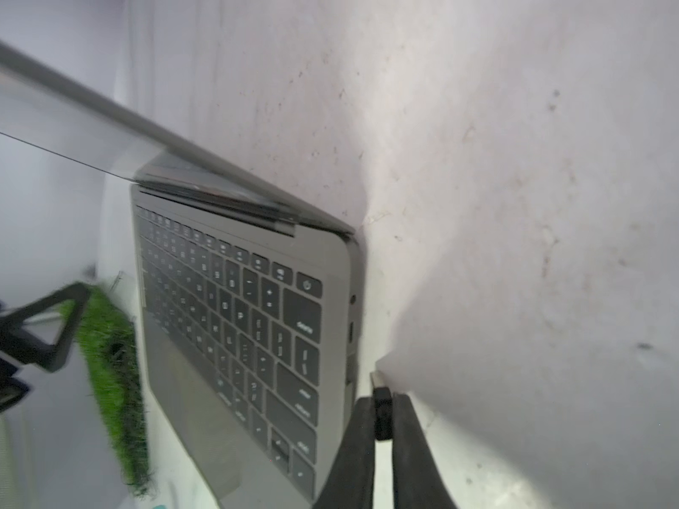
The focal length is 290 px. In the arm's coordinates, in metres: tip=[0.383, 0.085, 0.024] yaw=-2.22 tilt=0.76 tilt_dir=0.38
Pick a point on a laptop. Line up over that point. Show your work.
Laptop: at (251, 264)
Spot straight below the gripper: (403, 394)
Gap right in the picture: about -0.086 m
Gap up in the picture: about 0.037 m
Picture right, in the arm's axes = (cos(yaw), sin(yaw)) = (cos(-2.22), sin(-2.22)) = (-0.605, -0.797)
Picture up, in the arm's axes = (-sin(yaw), cos(yaw)) = (0.797, -0.605)
Move = gap right * picture right + gap up * picture up = -0.086 * (-0.605, -0.797) + 0.037 * (0.797, -0.605) = (0.082, 0.046) m
Target = tip + move = (0.383, 0.085) + (0.082, 0.046) = (0.465, 0.131) m
Distance to move = sqrt(0.082^2 + 0.046^2) = 0.094 m
Lined up to begin with (within 0.02 m)? 0.094 >= 0.02, so no
